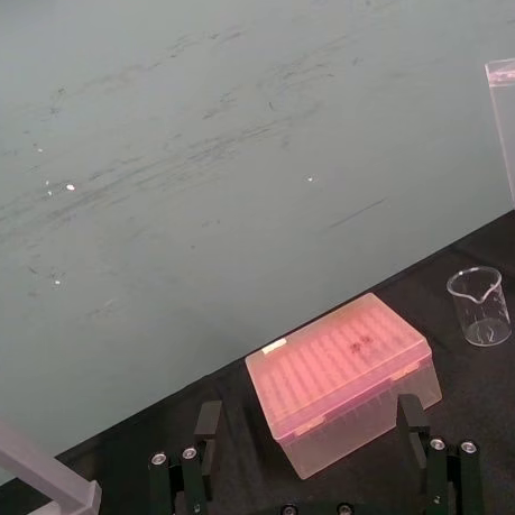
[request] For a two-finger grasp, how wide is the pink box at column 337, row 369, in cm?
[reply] 11.8
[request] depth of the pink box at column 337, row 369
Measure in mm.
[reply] 310
